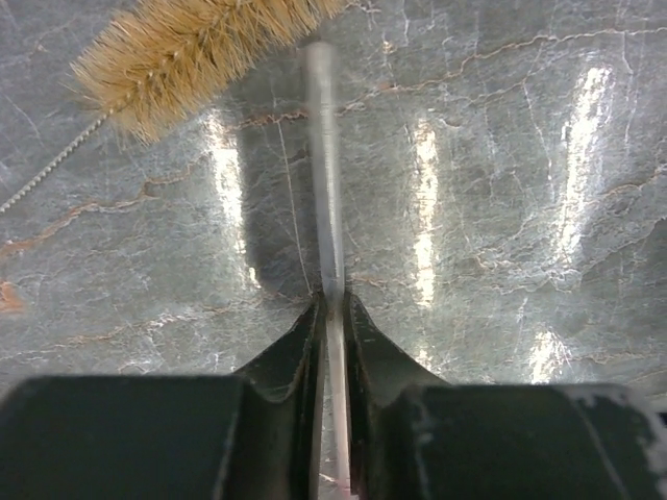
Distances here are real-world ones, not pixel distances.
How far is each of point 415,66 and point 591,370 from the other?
0.156 meters

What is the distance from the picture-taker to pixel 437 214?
0.139m

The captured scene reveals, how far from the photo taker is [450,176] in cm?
13.3

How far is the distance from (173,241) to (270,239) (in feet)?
0.104

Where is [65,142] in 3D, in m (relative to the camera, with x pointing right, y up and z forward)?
(-0.079, 0.032, 0.117)

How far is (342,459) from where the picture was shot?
0.196 metres

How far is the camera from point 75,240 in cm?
13.1

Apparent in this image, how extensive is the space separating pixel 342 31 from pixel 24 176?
10.2 cm

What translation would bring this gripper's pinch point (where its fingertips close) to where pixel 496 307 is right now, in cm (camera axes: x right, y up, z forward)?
(6.3, -0.3, 1.1)

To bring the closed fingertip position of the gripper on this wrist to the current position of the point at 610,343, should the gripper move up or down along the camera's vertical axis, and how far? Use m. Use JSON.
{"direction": "down", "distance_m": 0.021}

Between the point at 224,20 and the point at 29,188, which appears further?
the point at 29,188

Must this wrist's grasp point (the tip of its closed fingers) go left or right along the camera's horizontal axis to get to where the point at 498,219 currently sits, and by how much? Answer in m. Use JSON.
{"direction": "right", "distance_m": 0.057}

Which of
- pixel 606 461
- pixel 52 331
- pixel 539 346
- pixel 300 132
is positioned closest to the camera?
pixel 606 461

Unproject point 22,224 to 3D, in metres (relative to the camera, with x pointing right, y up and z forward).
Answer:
(-0.100, 0.009, 0.127)

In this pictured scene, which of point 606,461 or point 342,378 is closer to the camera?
point 606,461

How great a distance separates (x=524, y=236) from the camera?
14.6cm

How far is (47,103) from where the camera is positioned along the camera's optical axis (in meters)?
0.111

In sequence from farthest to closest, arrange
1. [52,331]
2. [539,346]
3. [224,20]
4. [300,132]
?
1. [539,346]
2. [52,331]
3. [300,132]
4. [224,20]

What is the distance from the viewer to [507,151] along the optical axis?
0.428 feet

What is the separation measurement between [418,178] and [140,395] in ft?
0.371

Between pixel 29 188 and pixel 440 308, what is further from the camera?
pixel 440 308

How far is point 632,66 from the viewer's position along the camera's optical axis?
12.2 centimetres

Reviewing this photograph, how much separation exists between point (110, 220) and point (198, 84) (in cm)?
5.6

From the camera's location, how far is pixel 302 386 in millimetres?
70

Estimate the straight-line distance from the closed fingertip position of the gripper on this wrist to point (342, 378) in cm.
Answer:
4.0

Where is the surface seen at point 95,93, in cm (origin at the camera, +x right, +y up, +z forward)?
(-6.3, 4.1, 10.4)
